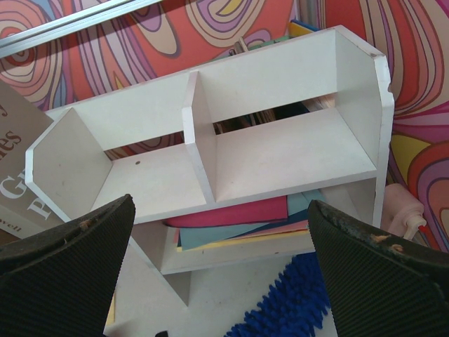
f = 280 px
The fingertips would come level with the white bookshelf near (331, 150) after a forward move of 0.16 m.
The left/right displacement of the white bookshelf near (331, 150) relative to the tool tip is 0.13 m right.
